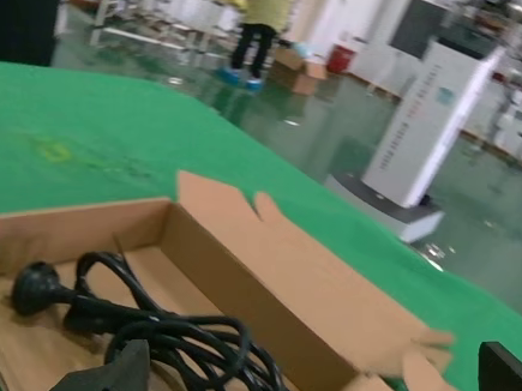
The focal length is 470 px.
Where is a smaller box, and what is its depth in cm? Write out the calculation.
Pixel: (295, 73)
Endpoints: (274, 61), (318, 83)
Size in the image = sqrt((318 - 274)**2 + (83 - 61)**2) = 49 px
True size ~ 61.6 cm
Distance from the camera = focal length * true size / size in the image = 470 * 61.6 / 49 = 590.9 cm
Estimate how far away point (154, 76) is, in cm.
413.2
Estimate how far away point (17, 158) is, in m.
0.516
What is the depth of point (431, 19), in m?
5.878
